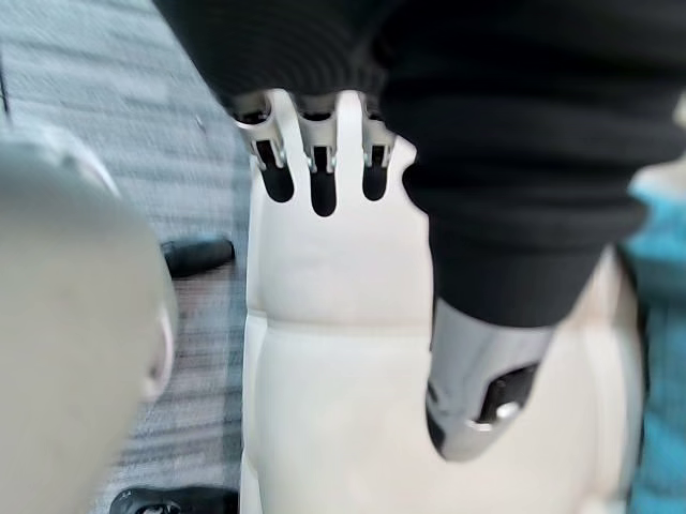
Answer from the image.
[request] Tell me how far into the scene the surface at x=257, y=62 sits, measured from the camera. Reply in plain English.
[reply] 69 millimeters, roughly.
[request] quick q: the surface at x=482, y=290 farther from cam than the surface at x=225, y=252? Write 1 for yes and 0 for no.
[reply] 0
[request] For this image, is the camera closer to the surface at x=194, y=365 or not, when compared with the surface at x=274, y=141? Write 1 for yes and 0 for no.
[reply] 0
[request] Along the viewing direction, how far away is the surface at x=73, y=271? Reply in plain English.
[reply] Looks like 179 millimeters.
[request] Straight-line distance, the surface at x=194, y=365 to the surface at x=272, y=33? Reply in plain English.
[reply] It's about 602 millimeters.
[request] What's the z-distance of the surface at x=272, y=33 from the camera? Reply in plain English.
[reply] Around 62 millimeters.
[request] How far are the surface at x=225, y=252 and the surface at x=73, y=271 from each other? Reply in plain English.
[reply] 412 millimeters
